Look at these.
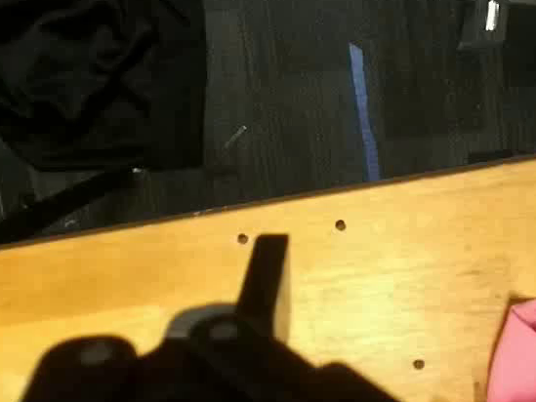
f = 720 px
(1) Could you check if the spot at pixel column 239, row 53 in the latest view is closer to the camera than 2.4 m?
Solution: yes
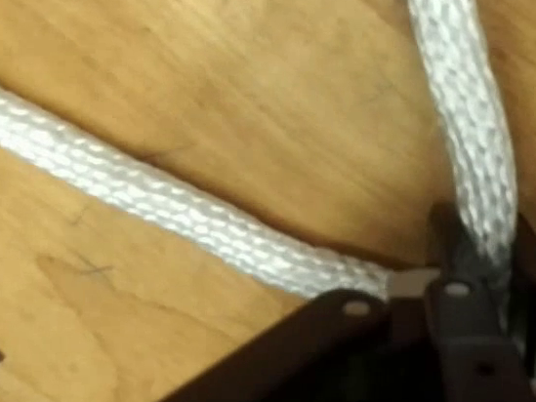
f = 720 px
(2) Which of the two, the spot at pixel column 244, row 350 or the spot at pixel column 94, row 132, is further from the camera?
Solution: the spot at pixel column 94, row 132
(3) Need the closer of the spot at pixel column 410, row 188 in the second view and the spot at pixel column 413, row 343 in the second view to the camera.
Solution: the spot at pixel column 413, row 343 in the second view
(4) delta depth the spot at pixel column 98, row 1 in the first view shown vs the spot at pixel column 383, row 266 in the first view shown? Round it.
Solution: 0.9 m
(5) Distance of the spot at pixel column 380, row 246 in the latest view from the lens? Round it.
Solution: 0.2 m
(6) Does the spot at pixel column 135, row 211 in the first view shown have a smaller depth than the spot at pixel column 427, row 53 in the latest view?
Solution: no
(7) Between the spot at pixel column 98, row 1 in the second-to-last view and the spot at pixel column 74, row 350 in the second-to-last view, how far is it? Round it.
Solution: 1.5 m
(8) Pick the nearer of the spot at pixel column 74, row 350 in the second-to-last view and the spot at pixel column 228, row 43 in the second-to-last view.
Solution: the spot at pixel column 74, row 350 in the second-to-last view
